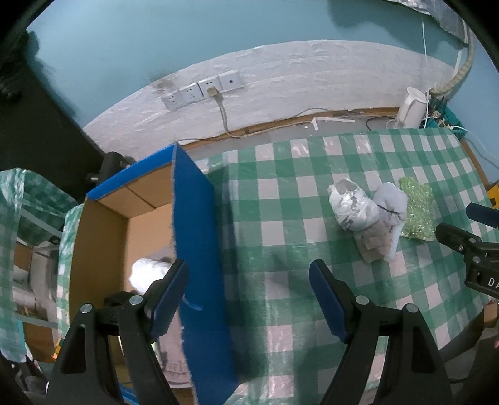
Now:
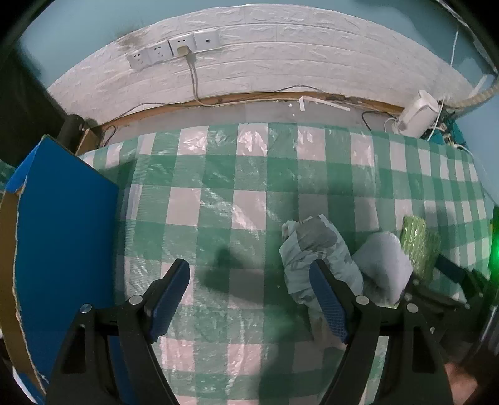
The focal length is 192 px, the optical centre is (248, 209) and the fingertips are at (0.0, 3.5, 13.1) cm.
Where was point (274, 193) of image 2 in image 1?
[318, 175]
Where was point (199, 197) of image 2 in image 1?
[276, 183]
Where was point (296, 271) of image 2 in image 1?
[341, 206]
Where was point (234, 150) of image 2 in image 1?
[291, 155]
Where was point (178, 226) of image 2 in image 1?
[268, 199]
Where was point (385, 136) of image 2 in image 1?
[376, 133]
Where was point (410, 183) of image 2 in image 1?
[399, 158]
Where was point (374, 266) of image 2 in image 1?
[384, 200]
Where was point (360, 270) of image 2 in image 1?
[375, 203]
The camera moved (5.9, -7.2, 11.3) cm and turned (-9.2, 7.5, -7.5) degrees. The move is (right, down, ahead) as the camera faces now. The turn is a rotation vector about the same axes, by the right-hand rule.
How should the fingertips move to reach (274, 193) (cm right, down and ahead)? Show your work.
Same point in image 1: (318, 175)
Lens distortion: small
Corrected for the turn = (318, 175) rotated by (9.2, -7.5, 7.5) degrees = (299, 152)
Parallax in y = 152 − 193 = -41 px
Pixels from centre = 152 − 209 = -57 px
Depth = (focal length × move down − pixels from centre × move ahead) ÷ parallax = (192 × (-7.2) − (-57) × 11.3) ÷ (-41) = (-1382.4 − (-644.1)) ÷ (-41) = -738.3 ÷ (-41) = 18.0 cm
Right of the camera = (x − centre x) × depth ÷ focal length = (274 − 248) × 18.0 ÷ 192 = 2.4 cm
Down from the camera = (y − centre y) × depth ÷ focal length = (193 − 209) × 18.0 ÷ 192 = -1.5 cm
From the fingertips = (right, down, depth) − fingertips = (2.4, -1.5, 18.0) − (0.0, 3.5, 13.1) = (2.4, -5.0, 4.9) cm
Would the fingertips close on that exact spot? no
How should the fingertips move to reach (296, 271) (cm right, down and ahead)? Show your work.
Same point in image 1: (341, 206)
Lens distortion: small
Corrected for the turn = (341, 206) rotated by (9.2, -7.5, 7.5) degrees = (314, 186)
Parallax in y = 186 − 271 = -85 px
Pixels from centre = 186 − 209 = -23 px
Depth = (focal length × move down − pixels from centre × move ahead) ÷ parallax = (192 × (-7.2) − (-23) × 11.3) ÷ (-85) = (-1382.4 − (-259.9)) ÷ (-85) = -1122.5 ÷ (-85) = 13.2 cm
Right of the camera ≈ 3.5 cm
Down from the camera ≈ 4.5 cm
From the fingertips = (right, down, depth) − fingertips = (3.5, 4.5, 13.2) − (0.0, 3.5, 13.1) = (3.5, 1.0, 0.1) cm
Would the fingertips close on that exact spot? maybe
